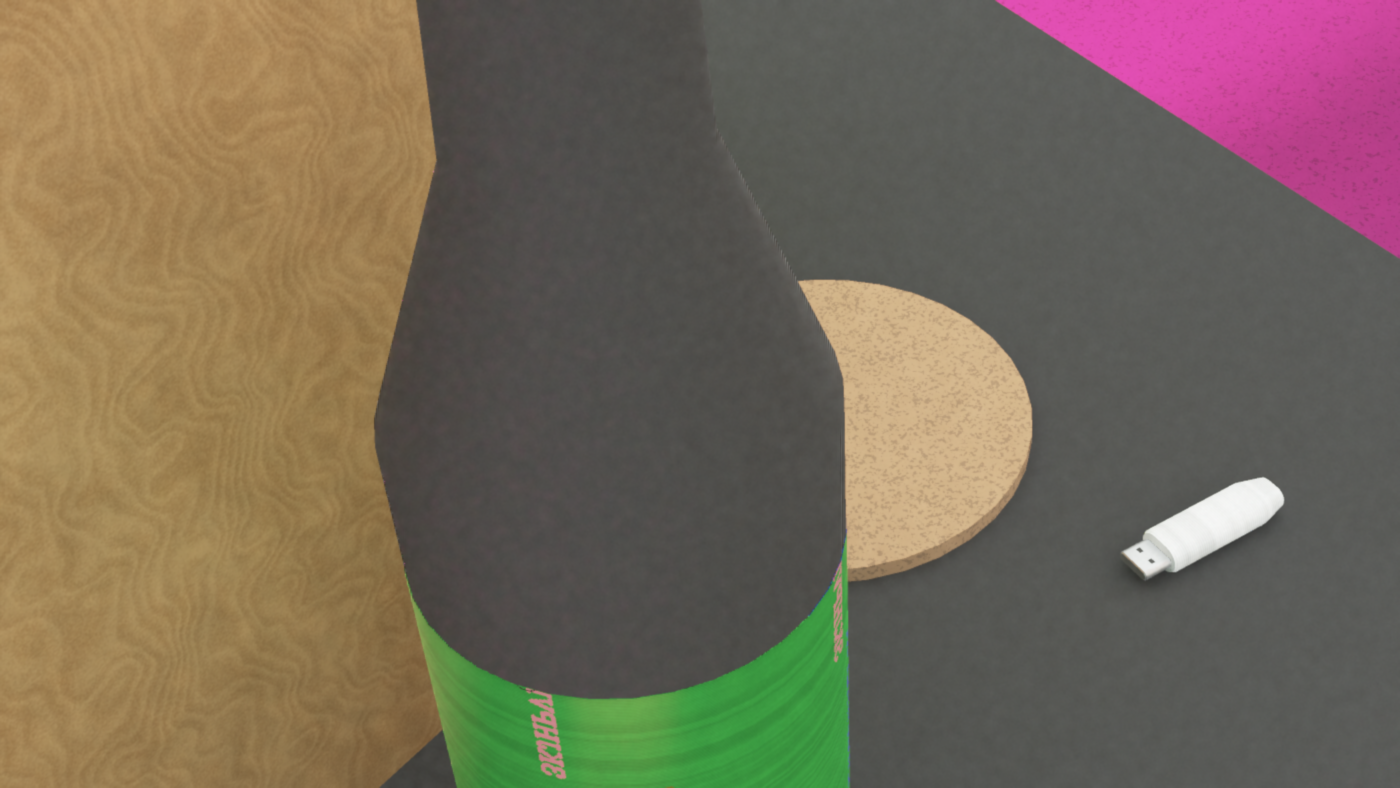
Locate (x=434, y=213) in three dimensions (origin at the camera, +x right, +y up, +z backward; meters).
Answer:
(-0.030, 0.020, -0.219)

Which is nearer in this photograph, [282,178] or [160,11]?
[160,11]

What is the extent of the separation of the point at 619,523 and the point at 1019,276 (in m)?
0.270

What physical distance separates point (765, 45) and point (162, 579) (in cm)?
30.3

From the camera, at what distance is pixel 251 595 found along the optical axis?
0.319 meters

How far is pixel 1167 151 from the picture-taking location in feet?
1.663

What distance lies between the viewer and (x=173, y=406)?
28.8 cm

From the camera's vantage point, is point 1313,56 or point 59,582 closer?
point 59,582

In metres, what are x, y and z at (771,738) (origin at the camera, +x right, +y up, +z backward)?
(0.009, -0.046, -0.256)

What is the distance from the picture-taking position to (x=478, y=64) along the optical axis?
19.7 cm

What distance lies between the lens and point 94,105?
254 mm

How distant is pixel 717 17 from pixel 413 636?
0.871 ft

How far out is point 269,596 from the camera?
12.72 inches

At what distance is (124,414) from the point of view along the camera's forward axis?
0.280m

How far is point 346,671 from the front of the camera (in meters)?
0.349

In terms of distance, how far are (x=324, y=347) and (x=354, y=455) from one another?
0.97 inches

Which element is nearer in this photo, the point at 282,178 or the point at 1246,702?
the point at 282,178

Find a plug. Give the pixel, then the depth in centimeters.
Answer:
(1204, 528), 39.9 centimeters
